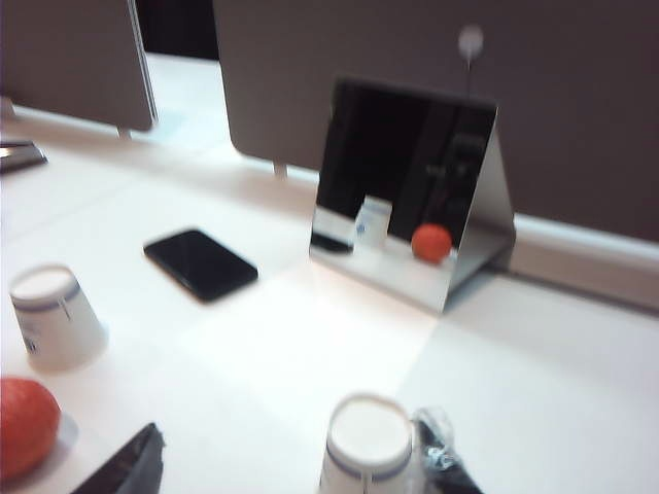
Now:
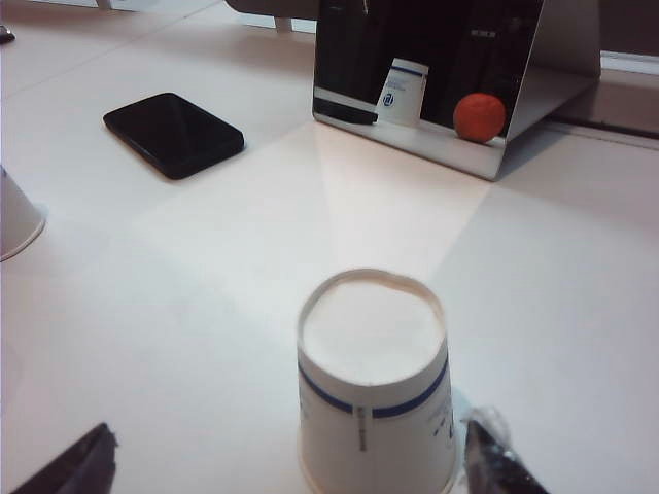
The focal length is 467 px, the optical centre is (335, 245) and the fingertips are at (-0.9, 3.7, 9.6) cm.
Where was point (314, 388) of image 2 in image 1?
[336, 463]
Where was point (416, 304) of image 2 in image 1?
[395, 417]
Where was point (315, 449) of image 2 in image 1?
out of view
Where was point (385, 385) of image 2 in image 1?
[379, 461]
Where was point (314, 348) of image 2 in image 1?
[338, 439]
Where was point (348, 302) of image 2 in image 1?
[357, 413]
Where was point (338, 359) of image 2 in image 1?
[352, 446]
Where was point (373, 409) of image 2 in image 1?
[372, 475]
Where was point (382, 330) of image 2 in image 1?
[376, 431]
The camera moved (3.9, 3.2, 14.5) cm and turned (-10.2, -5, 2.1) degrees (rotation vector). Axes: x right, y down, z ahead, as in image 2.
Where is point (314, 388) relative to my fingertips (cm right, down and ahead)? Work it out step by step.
In image 1: (336, 463)
Lens distortion: small
With the camera's turn undone = (336, 463) rotated by (10.2, 5, -2.1) degrees = (382, 368)
Shift in x = 382 − 314 = 68 px
Pixels from centre = 382 − 335 = 47 px
Depth = (focal length × move right − pixels from centre × move ahead) / shift = (467 × 3.9 − 47 × 14.5) / 68 = (1821.3 − 681.5) / 68 = 1139.8 / 68 = 16.8 cm
Right of the camera = (x − centre x) × depth / focal length = (314 − 335) × 16.8 / 467 = -0.8 cm
Down from the camera = (y − centre y) × depth / focal length = (388 − 245) × 16.8 / 467 = 5.1 cm
Offset = (right, down, depth) − fingertips = (-0.8, 5.1, 16.8) − (-0.9, 3.7, 9.6) = (0.1, 1.4, 7.2) cm
Is that point where the fingertips would close? no
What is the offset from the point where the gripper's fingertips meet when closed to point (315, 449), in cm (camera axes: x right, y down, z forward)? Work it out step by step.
In image 1: out of view, so can't triangulate
Depth by eye ≈ 18.5 cm
Right of the camera = (x − centre x) × depth / focal length = (315 − 335) × 18.5 / 467 = -0.8 cm
Down from the camera = (y − centre y) × depth / focal length = (449 − 245) × 18.5 / 467 = 8.1 cm
Offset = (right, down, depth) − fingertips = (-0.8, 8.1, 18.5) − (-0.9, 3.7, 9.6) = (0.1, 4.4, 8.9) cm
Is that point where the fingertips would close? no
